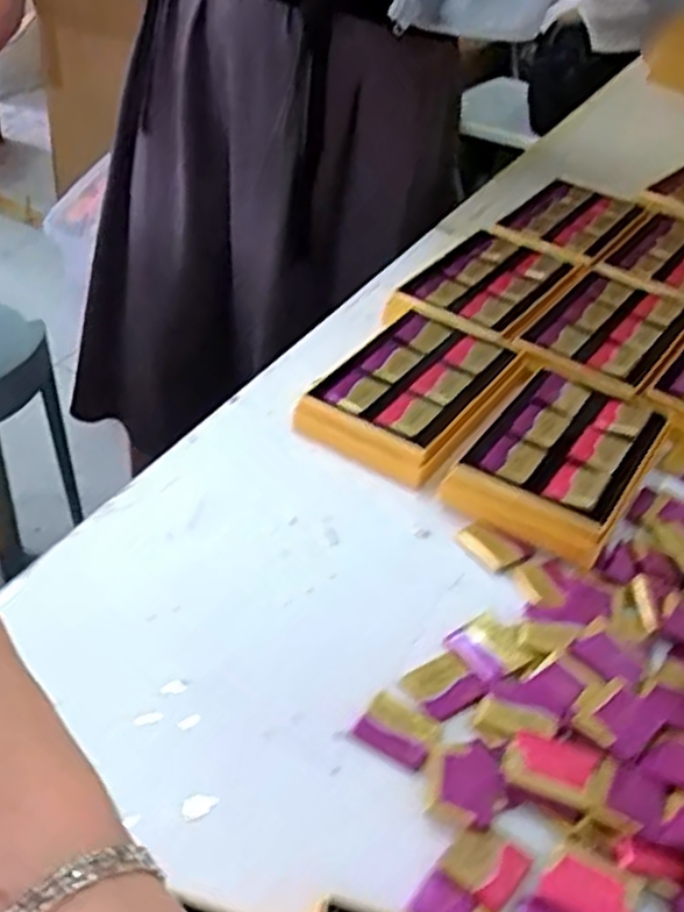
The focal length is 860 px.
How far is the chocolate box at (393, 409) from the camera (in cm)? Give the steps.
Edges: (293, 425), (520, 358)
Actual size ≈ 17.6 cm
Size in pixels = sqrt((520 - 293)^2 + (425 - 358)^2) = 237 px
Depth = focal length * actual size / size in pixels = 860 * 17.6 / 237 = 63.9 cm
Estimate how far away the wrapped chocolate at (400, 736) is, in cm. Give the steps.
Edges: (364, 711), (433, 751)
Actual size ≈ 4.2 cm
Size in pixels = sqrt((433 - 364)^2 + (751 - 711)^2) = 80 px
Depth = focal length * actual size / size in pixels = 860 * 4.2 / 80 = 45.1 cm
